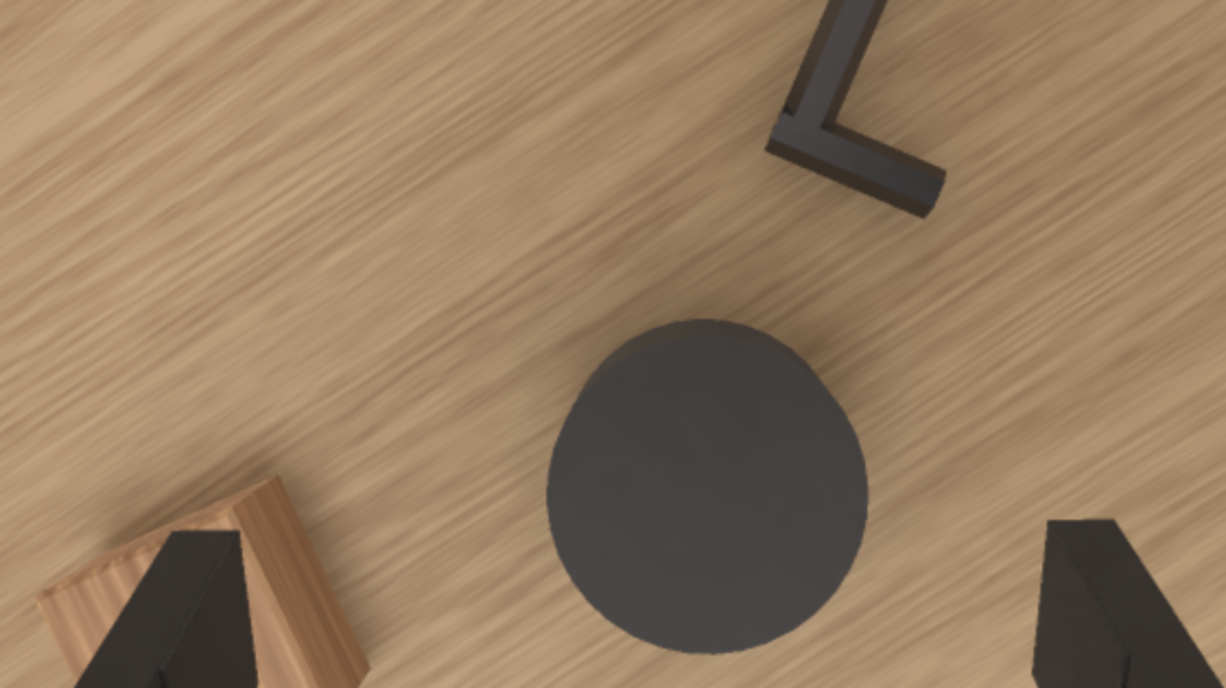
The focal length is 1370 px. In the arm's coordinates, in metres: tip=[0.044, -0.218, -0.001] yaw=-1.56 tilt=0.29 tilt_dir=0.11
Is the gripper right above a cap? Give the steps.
Cap: pixel (706, 488)
Where the gripper would land: (658, 454)
Offset right in the image: about 0.008 m
Offset up in the image: about -0.005 m
Image right, in the arm's axes = (cos(yaw), sin(yaw)) = (cos(-1.56), sin(-1.56)) = (0.011, -1.000)
Image up, in the arm's axes = (-sin(yaw), cos(yaw)) = (1.000, 0.011)
Move = offset right * image right + offset up * image up = 0.008 * (0.011, -1.000) + (-0.005) * (1.000, 0.011) = (-0.005, -0.008) m
Goal = tip + move = (0.044, -0.218) + (-0.005, -0.008) = (0.039, -0.226) m
Distance to move = sqrt((-0.005)^2 + (-0.008)^2) = 0.009 m
Lined up (within 0.02 m)? 0.009 < 0.02, so yes
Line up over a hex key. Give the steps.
Hex key: pixel (866, 1)
Where the gripper would land: (658, 454)
Offset right in the image: about 0.036 m
Offset up in the image: about 0.075 m
Image right, in the arm's axes = (cos(yaw), sin(yaw)) = (cos(-1.56), sin(-1.56)) = (0.011, -1.000)
Image up, in the arm's axes = (-sin(yaw), cos(yaw)) = (1.000, 0.011)
Move = offset right * image right + offset up * image up = 0.036 * (0.011, -1.000) + 0.075 * (1.000, 0.011) = (0.075, -0.035) m
Goal = tip + move = (0.044, -0.218) + (0.075, -0.035) = (0.119, -0.253) m
Distance to move = sqrt(0.075^2 + (-0.035)^2) = 0.083 m
Lined up before the move (within 0.02 m)? 0.083 >= 0.02, so no
